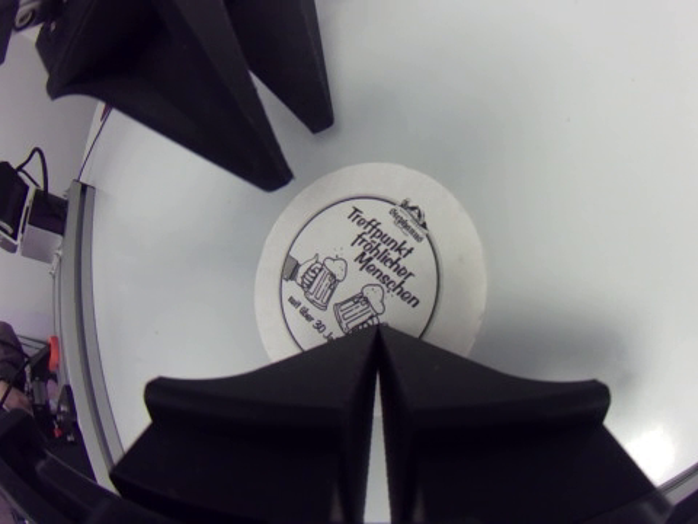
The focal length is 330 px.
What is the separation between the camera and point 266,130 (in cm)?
8.4

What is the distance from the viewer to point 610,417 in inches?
2.87

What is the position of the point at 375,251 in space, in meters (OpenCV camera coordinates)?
(0.010, -0.004, 0.124)

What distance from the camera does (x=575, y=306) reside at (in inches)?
3.41

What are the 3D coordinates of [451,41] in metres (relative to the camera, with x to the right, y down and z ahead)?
(0.046, -0.105, 0.127)

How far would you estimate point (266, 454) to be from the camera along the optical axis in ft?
0.15

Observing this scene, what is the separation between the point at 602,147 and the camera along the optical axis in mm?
88

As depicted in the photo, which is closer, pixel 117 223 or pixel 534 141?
pixel 534 141

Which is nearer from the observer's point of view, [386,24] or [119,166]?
[386,24]

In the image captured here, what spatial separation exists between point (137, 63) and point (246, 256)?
0.11 meters

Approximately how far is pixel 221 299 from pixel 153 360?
89 mm

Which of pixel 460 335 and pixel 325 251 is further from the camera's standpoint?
pixel 325 251

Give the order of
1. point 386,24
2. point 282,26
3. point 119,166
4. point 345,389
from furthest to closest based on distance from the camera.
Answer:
point 119,166 → point 386,24 → point 282,26 → point 345,389

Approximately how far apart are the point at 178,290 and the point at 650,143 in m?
0.25

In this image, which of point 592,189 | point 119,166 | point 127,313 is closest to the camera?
point 592,189

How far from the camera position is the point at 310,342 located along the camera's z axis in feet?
0.43

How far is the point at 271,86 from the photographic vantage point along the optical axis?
0.13 meters

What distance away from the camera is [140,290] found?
0.21m

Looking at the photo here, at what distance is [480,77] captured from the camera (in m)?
0.12

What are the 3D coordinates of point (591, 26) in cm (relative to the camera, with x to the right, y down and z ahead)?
(10.9, -10.9, 9.2)

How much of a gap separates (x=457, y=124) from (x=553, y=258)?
0.06m

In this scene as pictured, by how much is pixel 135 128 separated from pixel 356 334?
36.4 cm

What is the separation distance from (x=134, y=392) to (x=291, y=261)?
7.31 inches
